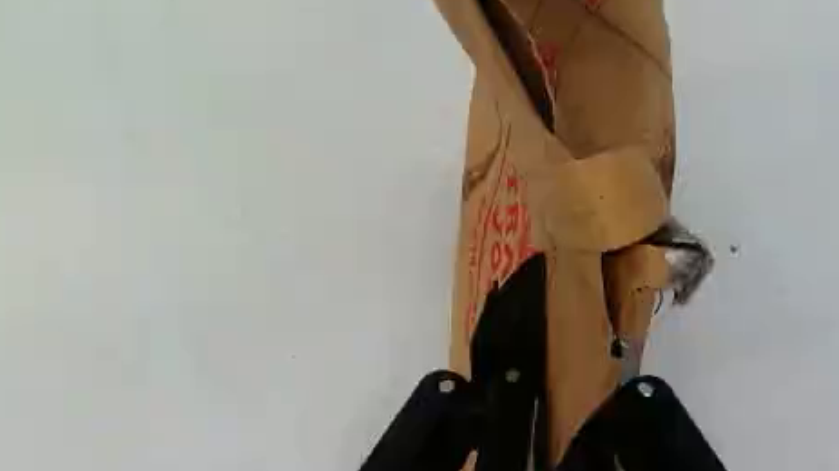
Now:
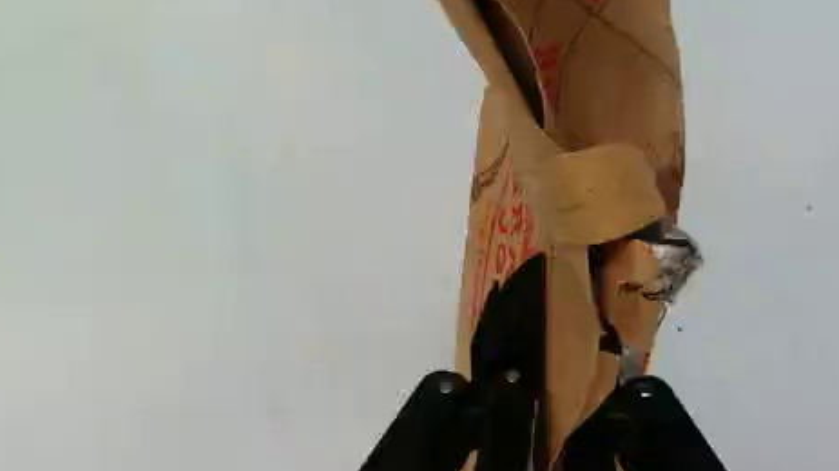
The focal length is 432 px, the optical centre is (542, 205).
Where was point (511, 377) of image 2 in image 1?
on the gripper
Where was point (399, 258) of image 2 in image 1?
[340, 151]
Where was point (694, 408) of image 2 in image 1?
[744, 346]
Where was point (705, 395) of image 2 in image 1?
[759, 331]
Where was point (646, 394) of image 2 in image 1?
on the gripper
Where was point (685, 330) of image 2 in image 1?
[740, 249]
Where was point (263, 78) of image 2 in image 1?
out of view
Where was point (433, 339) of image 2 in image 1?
[397, 261]
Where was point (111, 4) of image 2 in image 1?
out of view
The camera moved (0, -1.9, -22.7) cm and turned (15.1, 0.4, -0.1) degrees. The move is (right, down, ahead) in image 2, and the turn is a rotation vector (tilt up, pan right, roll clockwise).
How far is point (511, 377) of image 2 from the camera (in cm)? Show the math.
Match in image 1: it moves with the camera, so can't triangulate
Depth by eye: about 12.5 cm
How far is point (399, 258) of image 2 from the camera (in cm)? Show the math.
Match in image 1: (340, 151)
Lens distortion: small
Without the rotation = (340, 151) rotated by (-15.1, -0.4, 0.1) degrees = (336, 265)
Parallax in x = 336 - 399 = -63 px
Pixels from centre = 336 - 542 = -206 px
Depth = (focal length * move right - pixels from centre * move ahead) / parallax = (432 * 0 - (-206) * (-22.7)) / (-63) = (0 - 4676.2) / (-63) = -4676.2 / (-63) = 74.2 cm
